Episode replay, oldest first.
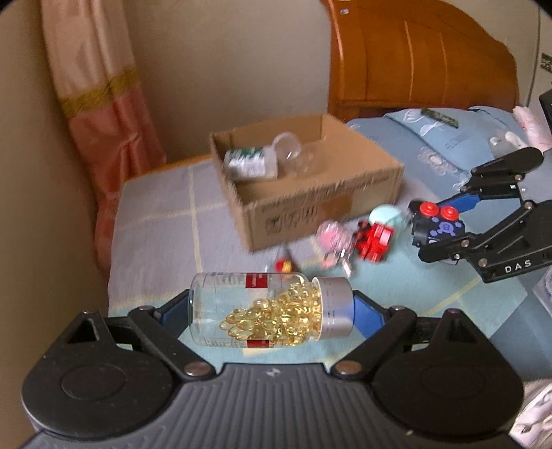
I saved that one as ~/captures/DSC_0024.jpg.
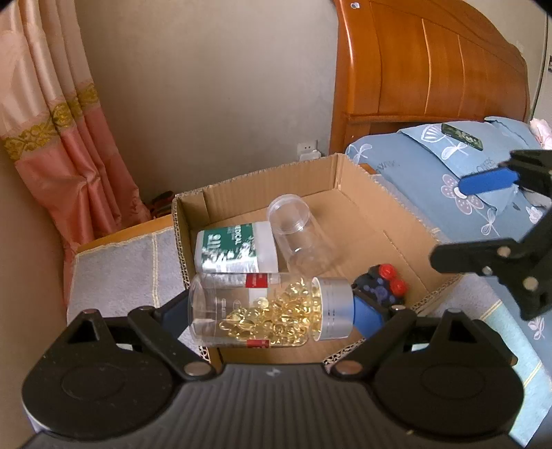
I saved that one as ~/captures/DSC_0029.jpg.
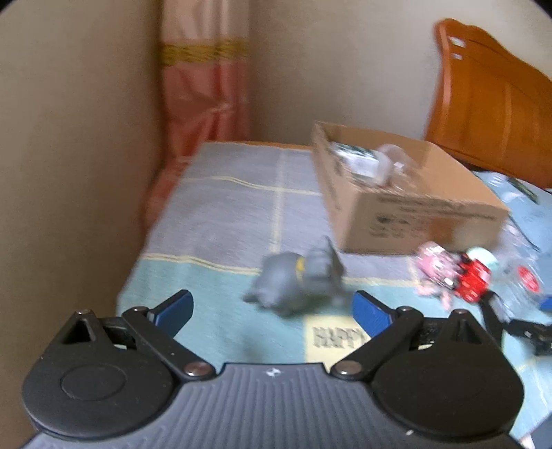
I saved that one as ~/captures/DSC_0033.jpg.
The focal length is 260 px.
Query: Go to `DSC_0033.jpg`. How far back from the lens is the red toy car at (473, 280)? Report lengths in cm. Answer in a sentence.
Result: The camera is separated from the red toy car at (473, 280) by 20.9 cm.
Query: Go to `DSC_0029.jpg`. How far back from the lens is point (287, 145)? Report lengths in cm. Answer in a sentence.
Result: Point (287, 145) sits 94.0 cm from the camera.
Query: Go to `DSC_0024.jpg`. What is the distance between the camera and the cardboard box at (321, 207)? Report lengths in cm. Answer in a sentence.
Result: The distance between the lens and the cardboard box at (321, 207) is 32.1 cm.
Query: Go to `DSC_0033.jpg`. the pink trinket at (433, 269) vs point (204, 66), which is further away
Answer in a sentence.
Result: In terms of distance to the camera, between the pink trinket at (433, 269) and point (204, 66) the larger belongs to point (204, 66).
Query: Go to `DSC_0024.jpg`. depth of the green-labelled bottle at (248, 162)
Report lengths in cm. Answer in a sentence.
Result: From the lens, the green-labelled bottle at (248, 162) is about 38.8 cm away.
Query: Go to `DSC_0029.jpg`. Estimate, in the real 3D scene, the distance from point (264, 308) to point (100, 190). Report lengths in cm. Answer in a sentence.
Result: The estimated distance from point (100, 190) to point (264, 308) is 52.4 cm.
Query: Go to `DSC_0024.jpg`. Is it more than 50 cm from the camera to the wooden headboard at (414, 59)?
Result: Yep
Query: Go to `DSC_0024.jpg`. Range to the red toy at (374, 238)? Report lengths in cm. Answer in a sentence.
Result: From the lens, the red toy at (374, 238) is about 30.7 cm away.
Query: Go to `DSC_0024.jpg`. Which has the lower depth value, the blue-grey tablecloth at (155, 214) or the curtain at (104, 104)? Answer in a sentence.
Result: Depth-wise, of the blue-grey tablecloth at (155, 214) and the curtain at (104, 104), the nearer is the blue-grey tablecloth.
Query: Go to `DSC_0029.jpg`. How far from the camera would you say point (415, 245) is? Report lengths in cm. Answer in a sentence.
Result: The camera is separated from point (415, 245) by 26.8 cm.
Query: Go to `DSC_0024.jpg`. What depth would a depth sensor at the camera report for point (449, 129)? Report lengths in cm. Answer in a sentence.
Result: Point (449, 129) sits 71.7 cm from the camera.
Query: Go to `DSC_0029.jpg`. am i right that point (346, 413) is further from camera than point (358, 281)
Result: Nope
